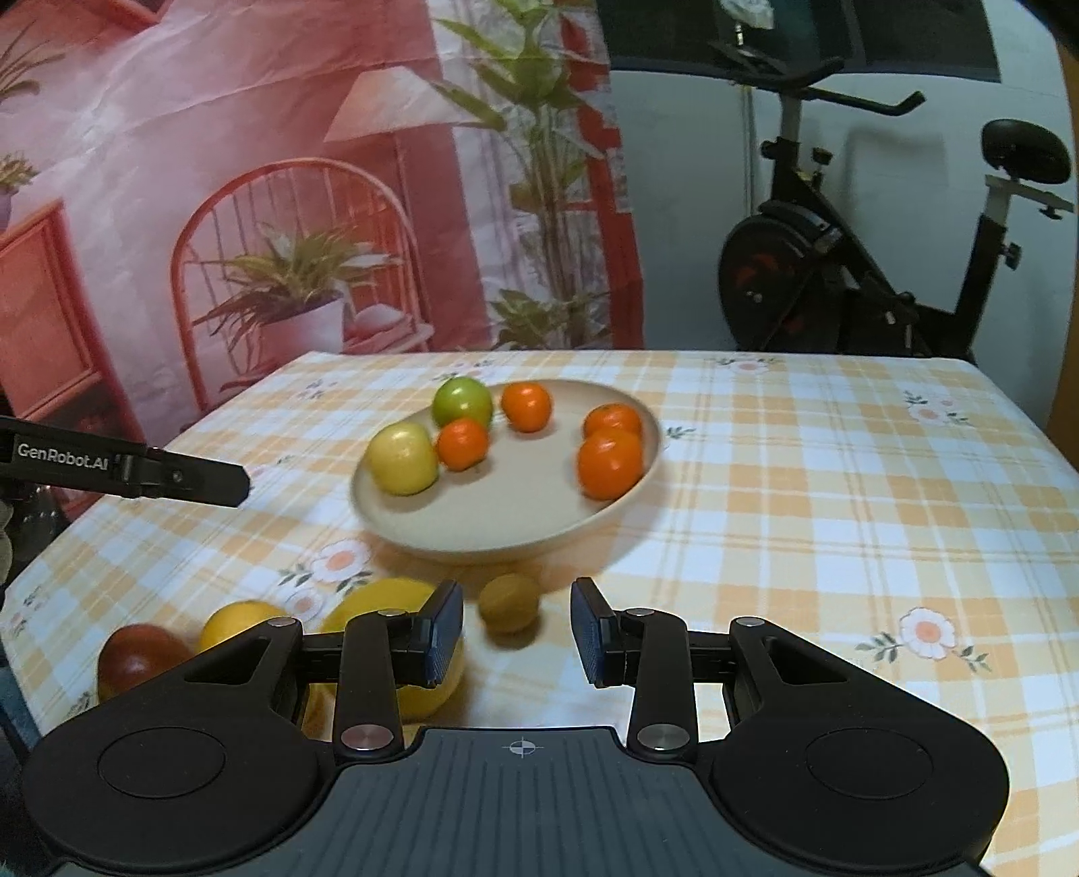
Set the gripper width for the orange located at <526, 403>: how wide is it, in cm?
3.6 cm
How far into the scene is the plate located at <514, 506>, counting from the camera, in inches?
11.5 in
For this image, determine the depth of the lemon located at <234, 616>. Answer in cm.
17.3 cm
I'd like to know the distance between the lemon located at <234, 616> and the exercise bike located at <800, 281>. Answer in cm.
130.8 cm
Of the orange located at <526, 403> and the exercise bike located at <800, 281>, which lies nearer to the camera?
the orange
